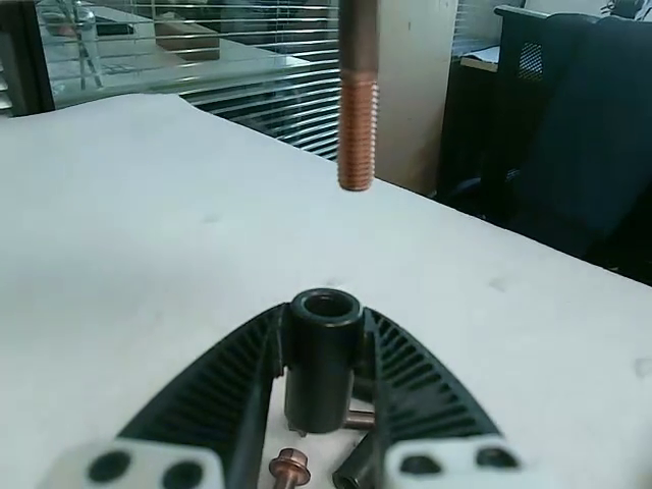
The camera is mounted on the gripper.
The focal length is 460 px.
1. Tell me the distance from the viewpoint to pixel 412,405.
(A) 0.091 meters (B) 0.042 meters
A
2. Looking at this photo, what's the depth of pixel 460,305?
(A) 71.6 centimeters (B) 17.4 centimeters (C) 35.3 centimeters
C
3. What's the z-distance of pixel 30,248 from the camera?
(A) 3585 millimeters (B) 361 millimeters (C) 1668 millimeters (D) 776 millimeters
B
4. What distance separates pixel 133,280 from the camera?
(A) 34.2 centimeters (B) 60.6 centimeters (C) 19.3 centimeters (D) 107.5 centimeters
A
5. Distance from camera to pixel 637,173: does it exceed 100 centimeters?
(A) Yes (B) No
B
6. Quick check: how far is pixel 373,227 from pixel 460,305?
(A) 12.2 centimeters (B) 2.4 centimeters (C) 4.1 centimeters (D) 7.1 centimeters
A
